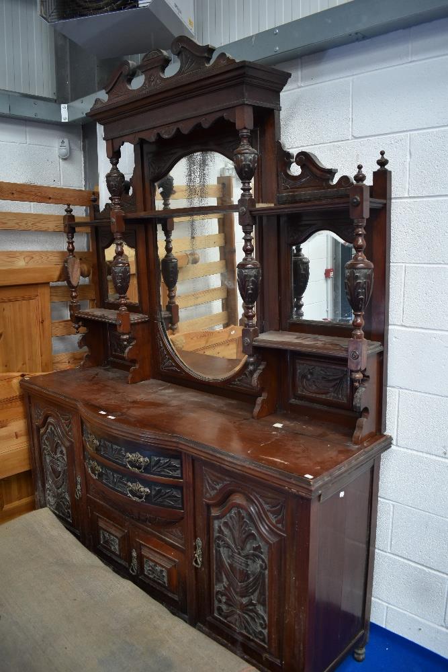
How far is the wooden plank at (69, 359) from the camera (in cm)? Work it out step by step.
Edges: (53, 362), (85, 357)
Real size ≈ 17.2 cm
Size in the image = √((85 − 53)² + (362 − 357)²) = 32 px
Focal length ≈ 560 px
Distance = focal length × real size / size in the image = 560 × 17.2 / 32 = 301.0 cm
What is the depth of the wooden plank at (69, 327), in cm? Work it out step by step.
Edges: (51, 331), (85, 328)
Real size ≈ 17.6 cm
Size in the image = √((85 − 51)² + (331 − 328)²) = 34 px
Distance = focal length × real size / size in the image = 560 × 17.6 / 34 = 289.9 cm
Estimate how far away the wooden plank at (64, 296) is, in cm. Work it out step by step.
Edges: (50, 294), (93, 293)
Real size ≈ 22.3 cm
Size in the image = √((93 − 50)² + (294 − 293)²) = 43 px
Distance = focal length × real size / size in the image = 560 × 22.3 / 43 = 290.4 cm
